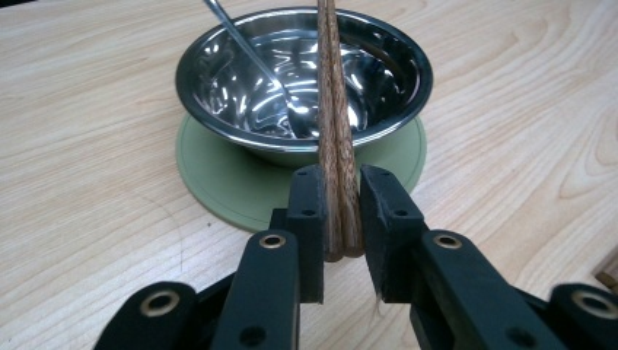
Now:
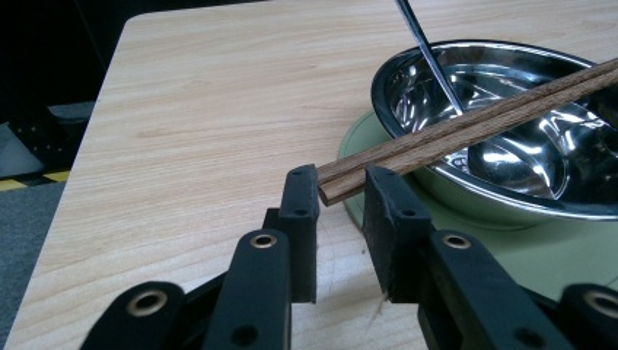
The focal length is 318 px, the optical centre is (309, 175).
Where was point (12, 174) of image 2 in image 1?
out of view
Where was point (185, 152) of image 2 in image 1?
[5, 180]
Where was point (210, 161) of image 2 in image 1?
[39, 182]
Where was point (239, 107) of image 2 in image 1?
[66, 117]
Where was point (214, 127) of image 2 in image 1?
[39, 145]
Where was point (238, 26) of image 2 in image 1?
[51, 27]
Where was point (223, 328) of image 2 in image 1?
on the gripper
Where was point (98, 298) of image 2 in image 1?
out of view
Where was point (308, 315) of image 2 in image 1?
hidden
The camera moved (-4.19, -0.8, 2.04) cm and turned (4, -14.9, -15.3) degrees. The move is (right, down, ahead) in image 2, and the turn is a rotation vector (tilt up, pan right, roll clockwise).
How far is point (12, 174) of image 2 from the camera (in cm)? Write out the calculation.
In image 1: out of view, so can't triangulate
Depth ≈ 107.2 cm
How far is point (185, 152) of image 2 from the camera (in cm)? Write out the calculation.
In image 1: (5, 180)
Lens distortion: small
With the camera's turn undone = (5, 180) rotated by (-4, 14.9, 15.3) degrees = (139, 143)
Parallax in x = 139 − 185 = -46 px
Pixels from centre = 139 − 309 = -170 px
Depth = (focal length × move right − pixels from centre × move ahead) ÷ parallax = (318 × (-4.19) − (-170) × 2.04) ÷ (-46) = (-1332.42 − (-346.8)) ÷ (-46) = -985.62 ÷ (-46) = 21.4 cm
